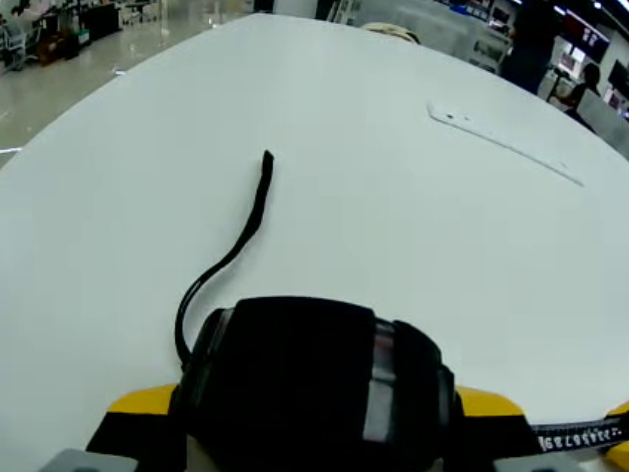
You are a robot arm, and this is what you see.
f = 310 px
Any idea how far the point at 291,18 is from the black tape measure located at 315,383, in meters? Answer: 0.962 meters
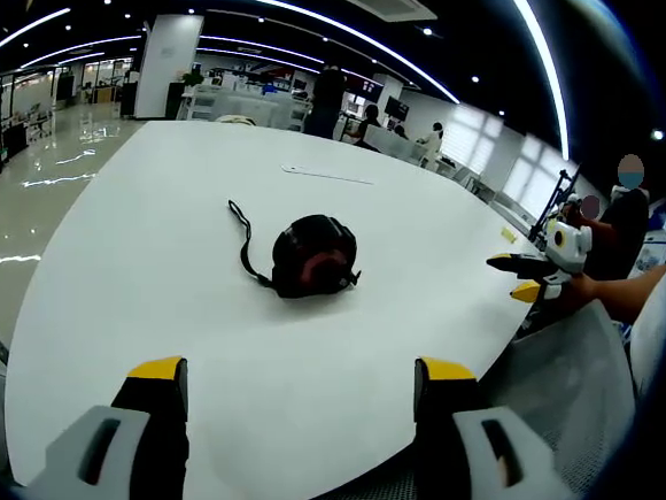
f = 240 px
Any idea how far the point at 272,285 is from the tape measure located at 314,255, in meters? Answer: 0.066 meters
